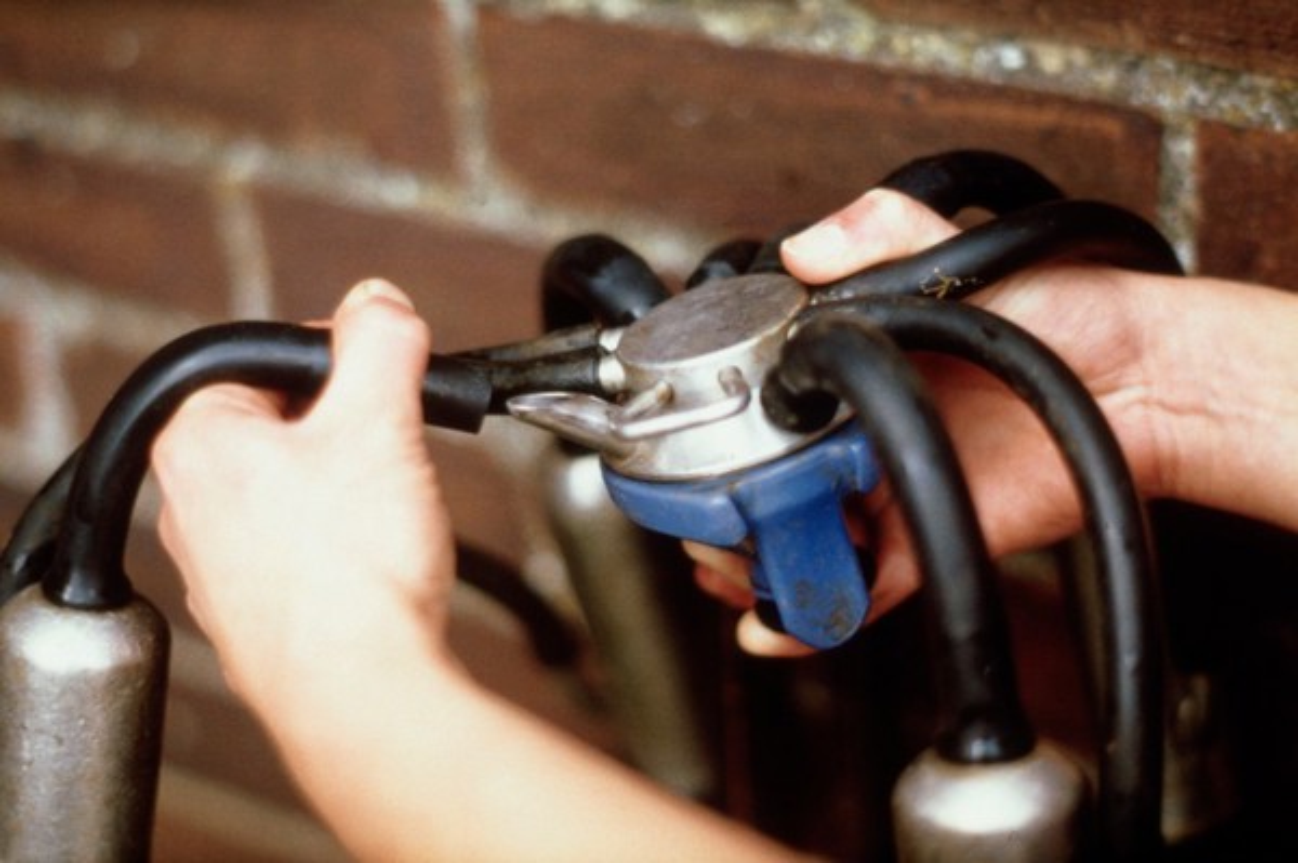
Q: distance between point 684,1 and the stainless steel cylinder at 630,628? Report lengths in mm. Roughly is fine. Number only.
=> 225
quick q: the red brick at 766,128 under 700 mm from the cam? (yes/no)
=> no
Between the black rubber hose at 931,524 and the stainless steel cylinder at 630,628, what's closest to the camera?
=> black rubber hose
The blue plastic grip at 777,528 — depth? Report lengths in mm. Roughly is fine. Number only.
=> 751
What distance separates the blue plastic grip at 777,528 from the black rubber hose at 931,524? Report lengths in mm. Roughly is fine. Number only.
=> 73
